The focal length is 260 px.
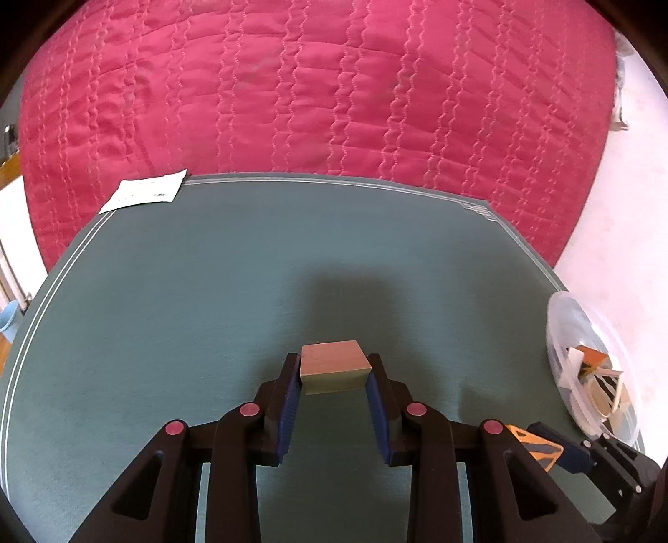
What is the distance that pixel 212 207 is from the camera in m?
0.300

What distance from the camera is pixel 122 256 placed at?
213 millimetres

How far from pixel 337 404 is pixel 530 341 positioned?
21.9 cm

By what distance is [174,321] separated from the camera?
0.174 m

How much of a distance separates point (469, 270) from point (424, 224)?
10.2cm

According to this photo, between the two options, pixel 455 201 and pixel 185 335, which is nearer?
pixel 185 335

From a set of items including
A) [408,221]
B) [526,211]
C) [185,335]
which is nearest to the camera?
[185,335]

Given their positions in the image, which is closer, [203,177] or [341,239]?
[341,239]

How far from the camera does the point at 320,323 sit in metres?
0.198

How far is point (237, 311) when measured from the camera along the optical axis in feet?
0.634

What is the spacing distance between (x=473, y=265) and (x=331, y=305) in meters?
0.206

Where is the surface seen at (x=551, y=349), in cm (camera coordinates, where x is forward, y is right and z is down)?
(18.4, 21.4, 5.6)

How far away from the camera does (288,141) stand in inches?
15.06

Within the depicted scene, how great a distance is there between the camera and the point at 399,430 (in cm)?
7.1

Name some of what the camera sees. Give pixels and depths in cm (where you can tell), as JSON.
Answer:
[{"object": "bowl", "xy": [558, 325]}, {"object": "green mat", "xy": [166, 313], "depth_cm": 17.8}, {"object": "plain tan wooden block", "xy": [335, 366], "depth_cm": 10.9}, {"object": "pink quilted cover", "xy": [334, 92], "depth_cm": 33.4}, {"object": "white paper slip", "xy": [144, 192], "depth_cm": 30.6}]

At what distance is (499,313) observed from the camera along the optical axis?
0.788 feet

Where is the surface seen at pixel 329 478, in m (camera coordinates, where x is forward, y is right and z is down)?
(0.118, -0.004, 0.105)

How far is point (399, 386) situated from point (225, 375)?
11.6 cm
